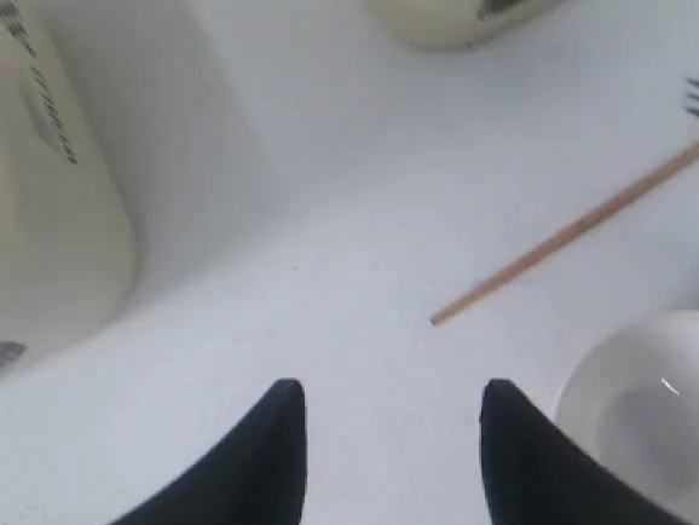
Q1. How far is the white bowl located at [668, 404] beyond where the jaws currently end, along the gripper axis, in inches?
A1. 5.3 inches

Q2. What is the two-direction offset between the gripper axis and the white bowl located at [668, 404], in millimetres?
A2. right 129 millimetres, down 86 millimetres

